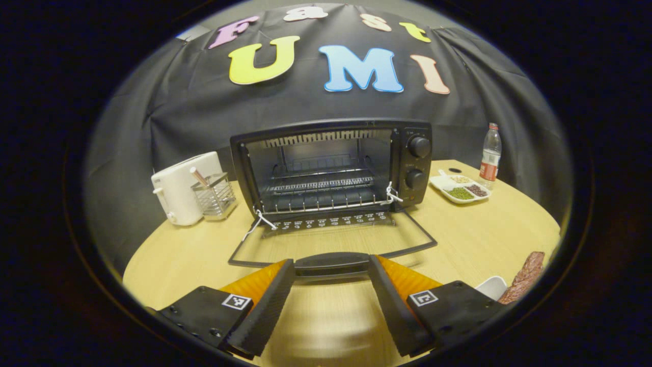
> Does the camera see the surface at [419, 277] from a shorter distance than the surface at [381, 109]? Reply YES or NO.
YES
> Is it the surface at [368, 241] or the surface at [225, 181] that's closer to the camera?
surface at [368, 241]
> The surface at [225, 191] vs the surface at [452, 202]: is the first one farther from the camera? Reply YES or NO.
YES
> How much distance separates the camera from the surface at [416, 85]? [centimeters] Leave out the unit.
52.8
> What distance is there between the surface at [381, 109] and the surface at [419, 277]? [centimeters] Leave out the unit.
66.7
> Estimate the distance that separates the surface at [452, 202] and the surface at [416, 85]. [centimeters] Leave out the unit.
62.4
> how far between the surface at [368, 241] and the surface at [225, 181]
[centimeters] Leave out the unit.
39.2
